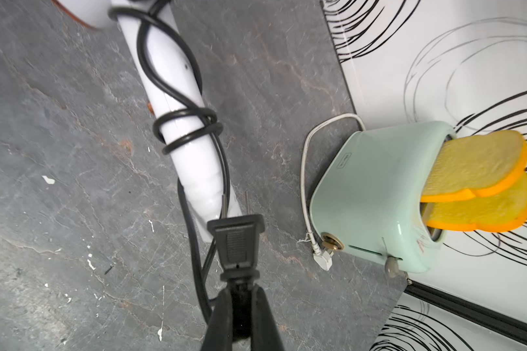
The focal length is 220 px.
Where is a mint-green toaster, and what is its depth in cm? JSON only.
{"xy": [365, 201], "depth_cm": 31.9}
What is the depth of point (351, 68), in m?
0.481
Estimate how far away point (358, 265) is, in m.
0.495
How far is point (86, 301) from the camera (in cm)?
25.0
